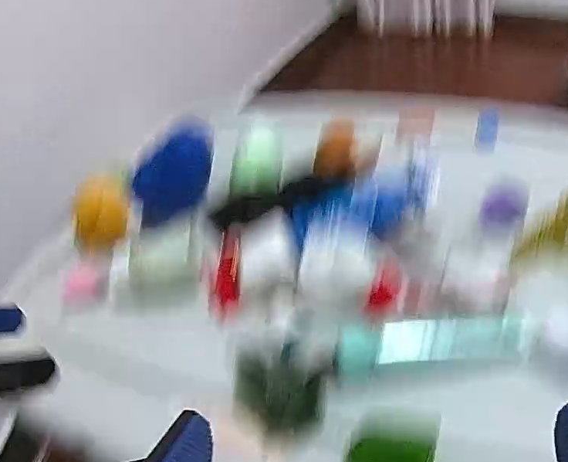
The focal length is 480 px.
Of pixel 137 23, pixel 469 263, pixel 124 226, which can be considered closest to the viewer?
pixel 469 263

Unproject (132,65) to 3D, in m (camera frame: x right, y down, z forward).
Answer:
(-0.321, -0.339, 0.902)

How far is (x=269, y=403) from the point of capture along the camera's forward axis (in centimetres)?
25.6

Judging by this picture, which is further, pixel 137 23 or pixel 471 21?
pixel 471 21

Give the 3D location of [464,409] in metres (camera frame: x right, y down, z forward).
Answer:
(0.100, 0.101, 0.240)

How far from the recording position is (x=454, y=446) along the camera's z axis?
0.225 meters

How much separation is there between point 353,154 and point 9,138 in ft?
1.832

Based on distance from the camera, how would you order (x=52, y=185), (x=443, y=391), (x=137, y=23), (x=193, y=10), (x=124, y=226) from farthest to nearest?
(x=193, y=10)
(x=137, y=23)
(x=52, y=185)
(x=124, y=226)
(x=443, y=391)

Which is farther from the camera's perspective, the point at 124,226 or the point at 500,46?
the point at 500,46

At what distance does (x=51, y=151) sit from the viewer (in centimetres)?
74.1

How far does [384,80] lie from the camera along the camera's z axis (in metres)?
1.530

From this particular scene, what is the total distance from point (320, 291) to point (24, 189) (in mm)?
606

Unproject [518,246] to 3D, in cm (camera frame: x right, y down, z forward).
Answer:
(17.5, 0.9, 32.5)

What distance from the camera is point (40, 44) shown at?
67.5 cm

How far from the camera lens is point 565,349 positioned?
25.0 centimetres

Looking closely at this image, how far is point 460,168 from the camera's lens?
1.361 feet

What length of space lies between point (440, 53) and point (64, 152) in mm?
1411

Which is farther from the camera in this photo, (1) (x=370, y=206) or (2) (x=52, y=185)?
(2) (x=52, y=185)

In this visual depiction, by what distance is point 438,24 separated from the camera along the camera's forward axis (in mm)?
1819

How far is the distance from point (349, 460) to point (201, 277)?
19.9 centimetres

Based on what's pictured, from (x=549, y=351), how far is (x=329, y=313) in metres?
0.147

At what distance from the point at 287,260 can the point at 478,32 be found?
6.182ft

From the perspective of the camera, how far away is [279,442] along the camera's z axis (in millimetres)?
250
